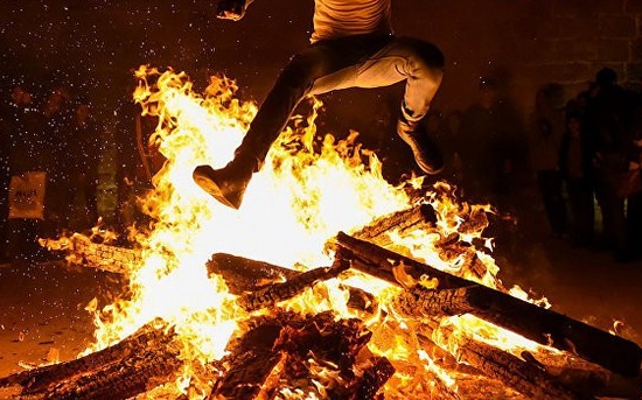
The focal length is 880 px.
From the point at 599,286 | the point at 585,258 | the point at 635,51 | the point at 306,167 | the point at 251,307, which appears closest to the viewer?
the point at 251,307

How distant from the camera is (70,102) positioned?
35.0 ft

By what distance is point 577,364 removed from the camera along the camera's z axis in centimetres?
535

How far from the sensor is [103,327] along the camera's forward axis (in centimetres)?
619

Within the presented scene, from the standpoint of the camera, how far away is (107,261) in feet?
21.6

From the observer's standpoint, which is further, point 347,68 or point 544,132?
point 544,132

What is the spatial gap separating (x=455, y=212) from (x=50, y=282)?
14.5 feet

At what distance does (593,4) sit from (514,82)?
1489mm

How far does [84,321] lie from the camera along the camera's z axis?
7227 millimetres

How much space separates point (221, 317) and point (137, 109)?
710 centimetres

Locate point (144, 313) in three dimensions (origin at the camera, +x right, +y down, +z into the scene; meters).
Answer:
(-1.20, 0.76, 5.97)

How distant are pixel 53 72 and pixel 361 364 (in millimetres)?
9972

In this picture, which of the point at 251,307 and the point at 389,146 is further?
the point at 389,146

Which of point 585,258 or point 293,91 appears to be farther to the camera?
point 585,258

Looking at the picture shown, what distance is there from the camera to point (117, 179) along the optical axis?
1191 centimetres

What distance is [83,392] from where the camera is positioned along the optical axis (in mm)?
4718

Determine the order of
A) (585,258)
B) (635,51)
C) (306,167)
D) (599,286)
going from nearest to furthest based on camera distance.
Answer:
(306,167), (599,286), (585,258), (635,51)

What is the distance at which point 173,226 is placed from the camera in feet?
21.8

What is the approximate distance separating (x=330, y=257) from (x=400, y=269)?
0.64 meters

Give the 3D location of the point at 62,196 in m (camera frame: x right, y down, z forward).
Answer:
(-3.07, -0.04, 10.44)

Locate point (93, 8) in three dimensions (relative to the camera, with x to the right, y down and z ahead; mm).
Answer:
(-3472, -2927, 13312)

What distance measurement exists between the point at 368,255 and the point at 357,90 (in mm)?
7512

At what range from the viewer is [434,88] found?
5399 mm
